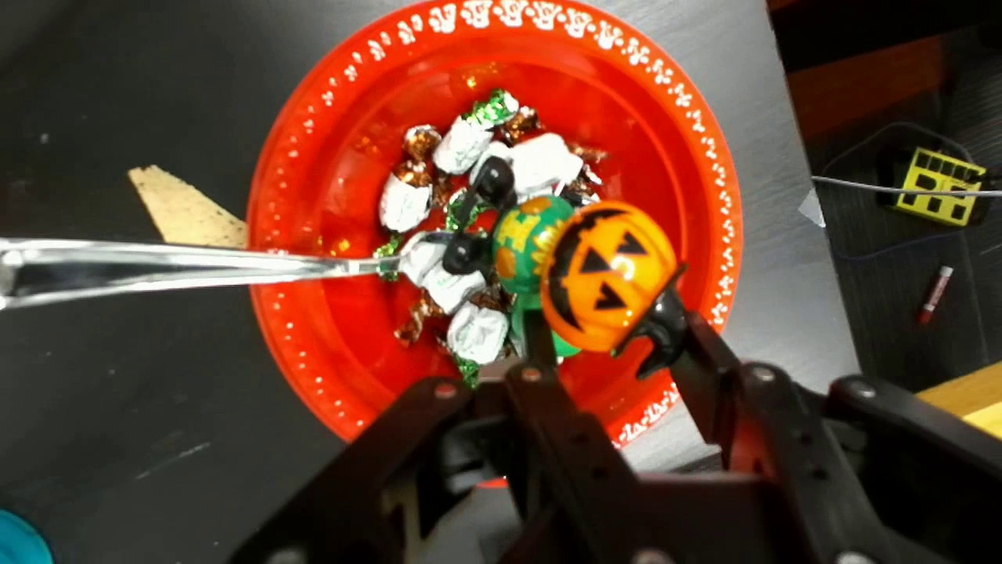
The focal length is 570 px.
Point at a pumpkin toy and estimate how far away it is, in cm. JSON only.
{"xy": [607, 274], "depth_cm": 14.4}
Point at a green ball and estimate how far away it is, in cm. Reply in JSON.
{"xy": [529, 243], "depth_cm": 16.4}
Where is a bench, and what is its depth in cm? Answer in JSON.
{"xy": [117, 406], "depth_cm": 23.6}
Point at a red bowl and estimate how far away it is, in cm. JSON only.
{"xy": [289, 196], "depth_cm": 18.5}
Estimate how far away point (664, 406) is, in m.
0.222
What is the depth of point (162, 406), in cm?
23.9
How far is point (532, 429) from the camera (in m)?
0.100
